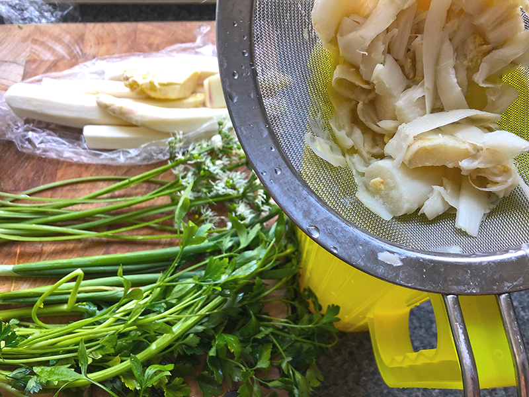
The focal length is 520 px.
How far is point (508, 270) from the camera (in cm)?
26.2
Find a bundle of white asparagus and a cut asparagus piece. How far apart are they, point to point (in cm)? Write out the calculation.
Bundle of white asparagus: pixel (129, 102), depth ≈ 42.7 cm
Cut asparagus piece: pixel (162, 115), depth ≈ 42.6 cm
Difference across the image ≈ 2.9 cm
Depth difference = 42.7 - 42.6 = 0.1 cm
Distance = sqrt(difference across the image^2 + depth difference^2) = sqrt(2.9^2 + 0.1^2) = 2.9 cm
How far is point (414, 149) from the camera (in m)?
0.28
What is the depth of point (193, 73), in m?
0.44
